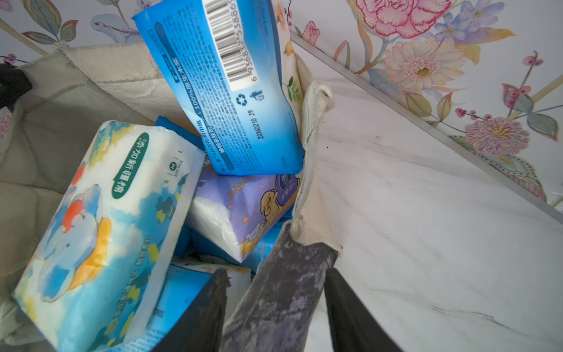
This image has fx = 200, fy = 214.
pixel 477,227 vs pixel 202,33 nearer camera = pixel 202,33
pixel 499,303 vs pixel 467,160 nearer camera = pixel 499,303
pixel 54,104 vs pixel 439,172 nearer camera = pixel 54,104
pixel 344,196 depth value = 40 cm
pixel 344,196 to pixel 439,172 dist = 20 cm
